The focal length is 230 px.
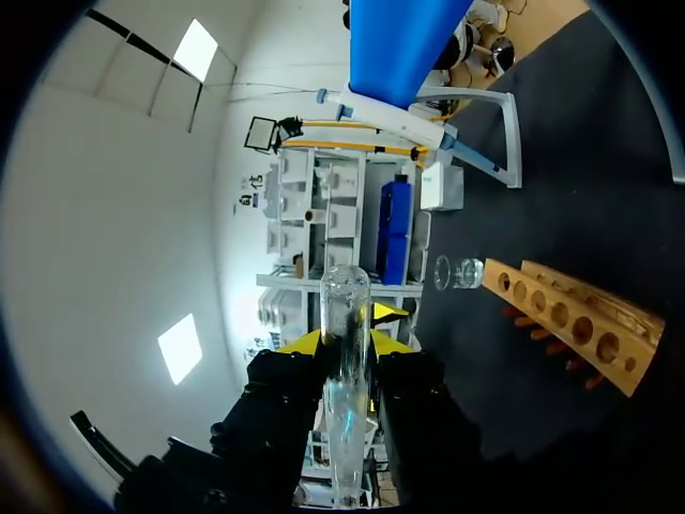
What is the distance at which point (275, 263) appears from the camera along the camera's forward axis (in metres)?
2.43

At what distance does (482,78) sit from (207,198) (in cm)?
302.4

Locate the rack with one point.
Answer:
(567, 317)

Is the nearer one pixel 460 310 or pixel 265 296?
pixel 460 310

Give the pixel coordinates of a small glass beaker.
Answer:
(460,271)

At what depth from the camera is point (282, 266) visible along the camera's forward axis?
2383 mm

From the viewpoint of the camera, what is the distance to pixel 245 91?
6.797ft

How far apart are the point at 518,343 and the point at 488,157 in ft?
1.08

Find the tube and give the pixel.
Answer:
[347,321]

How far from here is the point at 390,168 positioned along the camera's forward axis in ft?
7.29

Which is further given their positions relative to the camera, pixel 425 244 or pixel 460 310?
pixel 425 244

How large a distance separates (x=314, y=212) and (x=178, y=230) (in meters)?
1.42

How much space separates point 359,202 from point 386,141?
0.86 metres

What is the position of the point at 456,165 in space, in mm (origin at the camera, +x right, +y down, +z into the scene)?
(267, -207, 479)

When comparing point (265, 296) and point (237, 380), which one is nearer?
point (265, 296)

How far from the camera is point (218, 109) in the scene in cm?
199.4

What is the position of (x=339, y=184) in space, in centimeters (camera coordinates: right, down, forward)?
(-5.8, -51.9, 174.8)

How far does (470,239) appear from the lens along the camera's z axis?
0.43 m

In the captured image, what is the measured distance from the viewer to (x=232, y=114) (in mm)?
2130

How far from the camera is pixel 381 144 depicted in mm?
2111
